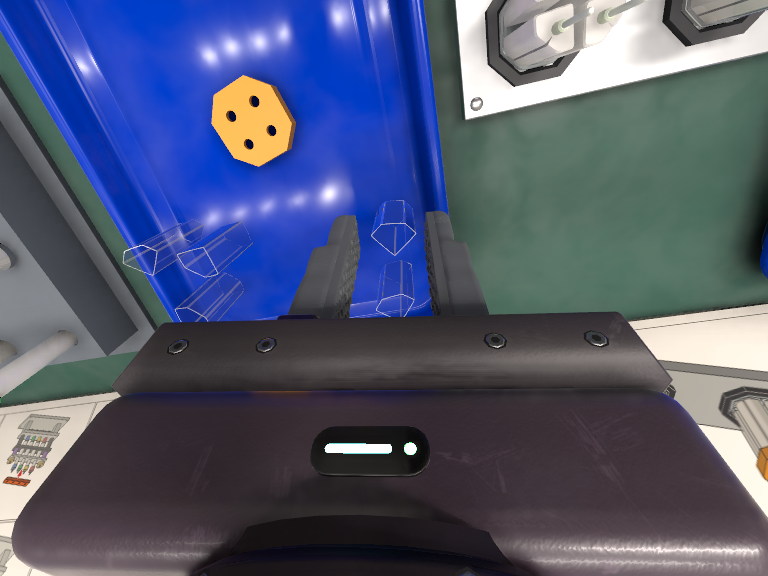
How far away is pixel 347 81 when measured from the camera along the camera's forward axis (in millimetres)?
186

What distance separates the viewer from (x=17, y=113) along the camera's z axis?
0.199 m

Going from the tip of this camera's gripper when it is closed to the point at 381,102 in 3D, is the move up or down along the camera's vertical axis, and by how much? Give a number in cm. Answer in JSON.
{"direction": "up", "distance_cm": 7.9}

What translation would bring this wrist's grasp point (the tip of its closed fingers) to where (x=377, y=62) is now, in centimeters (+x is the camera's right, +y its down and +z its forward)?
(-0.7, -9.6, 2.0)

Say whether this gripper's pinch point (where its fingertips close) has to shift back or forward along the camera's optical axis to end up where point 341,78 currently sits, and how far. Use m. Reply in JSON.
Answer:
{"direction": "forward", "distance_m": 0.024}

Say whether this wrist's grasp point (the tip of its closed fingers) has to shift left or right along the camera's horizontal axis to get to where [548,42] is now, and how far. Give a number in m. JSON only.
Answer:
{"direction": "right", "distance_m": 0.061}

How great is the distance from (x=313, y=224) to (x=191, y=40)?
11.7 centimetres

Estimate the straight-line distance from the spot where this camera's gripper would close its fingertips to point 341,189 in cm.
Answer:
7.1

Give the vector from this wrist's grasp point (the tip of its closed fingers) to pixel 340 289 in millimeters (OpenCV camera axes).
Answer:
(-19, 28, -48)

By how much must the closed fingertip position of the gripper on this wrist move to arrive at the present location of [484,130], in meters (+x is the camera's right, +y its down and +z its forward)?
(0.056, -0.066, 0.035)

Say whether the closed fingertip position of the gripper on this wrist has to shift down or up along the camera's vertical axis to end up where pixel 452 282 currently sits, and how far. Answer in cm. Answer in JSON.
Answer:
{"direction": "down", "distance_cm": 2.6}

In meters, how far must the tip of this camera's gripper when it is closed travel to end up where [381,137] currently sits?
0.073

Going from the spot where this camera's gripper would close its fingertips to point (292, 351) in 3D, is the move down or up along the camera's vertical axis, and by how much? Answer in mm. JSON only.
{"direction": "down", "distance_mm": 41}

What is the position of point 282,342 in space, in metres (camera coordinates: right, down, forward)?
(-0.023, 0.012, 0.075)

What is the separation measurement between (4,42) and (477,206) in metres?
0.290

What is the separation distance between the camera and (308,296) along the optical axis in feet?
0.354

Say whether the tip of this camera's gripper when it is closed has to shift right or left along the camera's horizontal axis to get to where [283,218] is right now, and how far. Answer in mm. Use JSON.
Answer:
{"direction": "left", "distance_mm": 72}

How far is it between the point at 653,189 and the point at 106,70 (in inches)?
13.13

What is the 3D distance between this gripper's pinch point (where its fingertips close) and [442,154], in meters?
0.077

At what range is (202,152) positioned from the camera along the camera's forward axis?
0.678 feet
